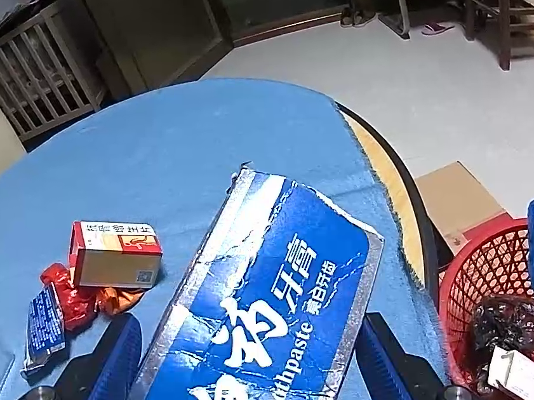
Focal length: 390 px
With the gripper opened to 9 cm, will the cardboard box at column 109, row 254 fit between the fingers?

yes

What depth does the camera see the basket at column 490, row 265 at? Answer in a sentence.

The camera is 37.2 cm from the basket at column 490, row 265.

